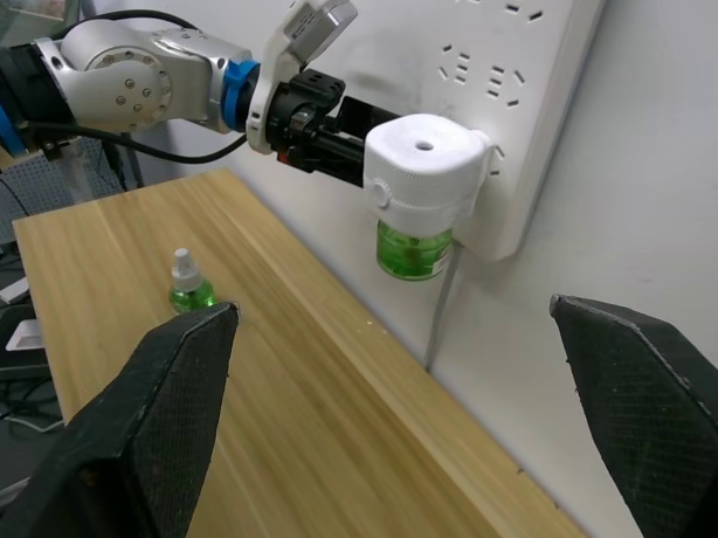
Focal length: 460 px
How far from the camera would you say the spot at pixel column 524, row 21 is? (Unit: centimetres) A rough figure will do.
Estimated at 21 cm.
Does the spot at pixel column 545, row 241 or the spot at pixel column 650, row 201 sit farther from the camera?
The spot at pixel column 545, row 241, I'd say.
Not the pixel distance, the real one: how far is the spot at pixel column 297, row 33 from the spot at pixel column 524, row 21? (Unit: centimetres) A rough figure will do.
Around 13 cm.
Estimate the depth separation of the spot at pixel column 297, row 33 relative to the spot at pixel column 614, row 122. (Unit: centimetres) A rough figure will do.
5 cm behind.
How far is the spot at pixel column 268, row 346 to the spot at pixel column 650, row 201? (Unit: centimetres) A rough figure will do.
Roughly 34 cm.
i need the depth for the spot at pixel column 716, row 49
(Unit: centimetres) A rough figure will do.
About 18 cm from the camera.
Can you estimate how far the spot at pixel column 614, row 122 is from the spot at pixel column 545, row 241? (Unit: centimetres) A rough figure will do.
They're about 8 cm apart.
